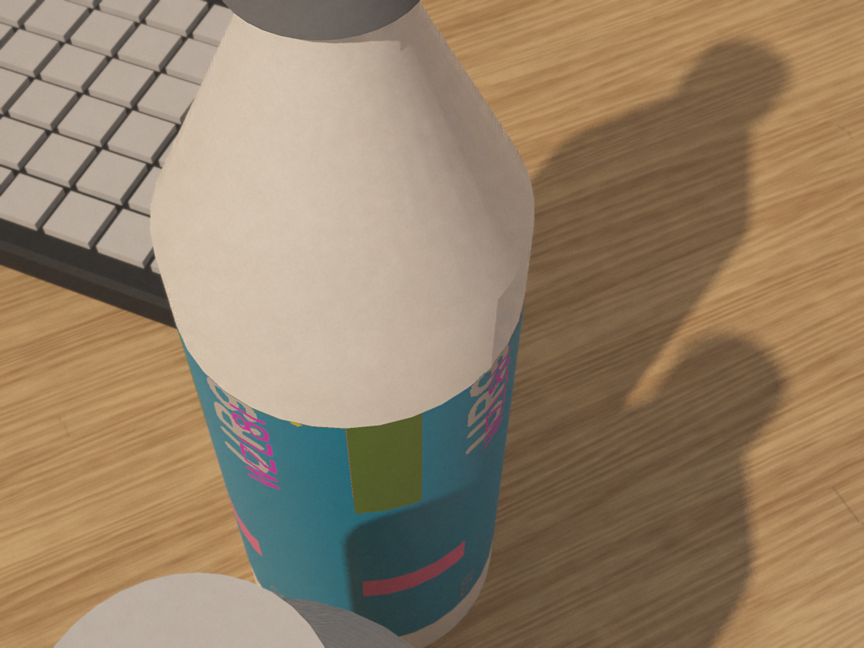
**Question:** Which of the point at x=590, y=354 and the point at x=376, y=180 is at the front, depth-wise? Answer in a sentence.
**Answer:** Comparing how far the point at x=590, y=354 and the point at x=376, y=180 are from the camera, the nearer is the point at x=376, y=180.

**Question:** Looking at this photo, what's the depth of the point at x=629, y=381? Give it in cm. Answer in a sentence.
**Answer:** The photo places the point at x=629, y=381 at a depth of 34.7 cm.

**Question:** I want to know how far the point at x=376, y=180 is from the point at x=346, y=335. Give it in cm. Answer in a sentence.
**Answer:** A straight line from the point at x=376, y=180 to the point at x=346, y=335 would be 2.6 cm long.

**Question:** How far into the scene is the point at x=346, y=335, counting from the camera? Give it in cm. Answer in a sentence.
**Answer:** Looking through the camera, the point at x=346, y=335 is about 17.7 cm away.

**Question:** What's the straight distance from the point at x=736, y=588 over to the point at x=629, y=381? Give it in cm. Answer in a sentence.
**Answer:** The point at x=736, y=588 and the point at x=629, y=381 are 6.9 cm apart.

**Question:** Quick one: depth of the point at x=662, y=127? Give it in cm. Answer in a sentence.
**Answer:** The point at x=662, y=127 sits 40.6 cm from the camera.

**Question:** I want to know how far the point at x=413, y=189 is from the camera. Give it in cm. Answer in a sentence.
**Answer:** The depth of the point at x=413, y=189 is 16.9 cm.

